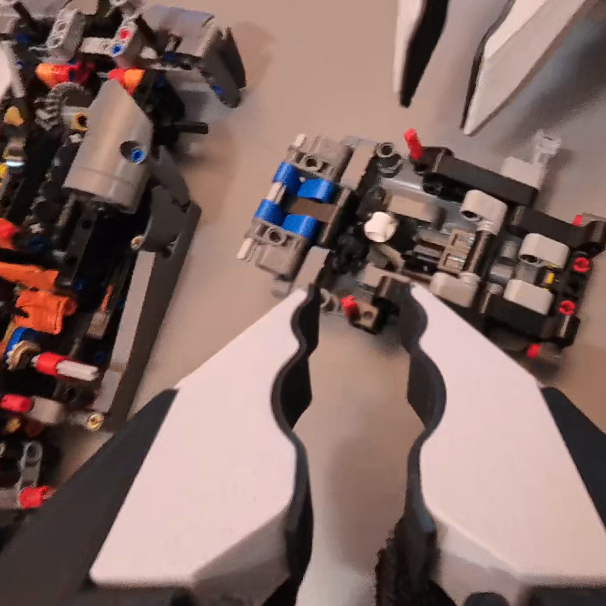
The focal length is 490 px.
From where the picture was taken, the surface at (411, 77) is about 173mm away.
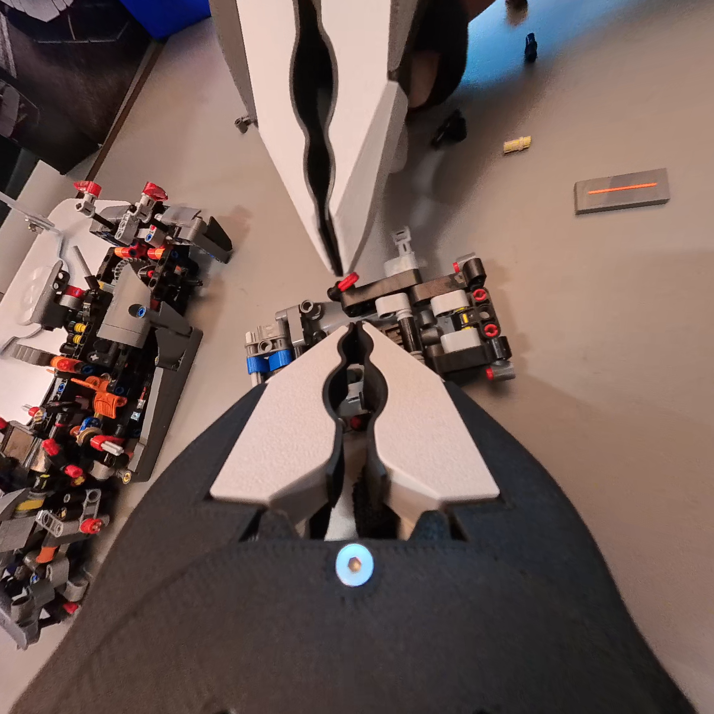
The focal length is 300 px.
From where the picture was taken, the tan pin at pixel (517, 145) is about 155mm away.
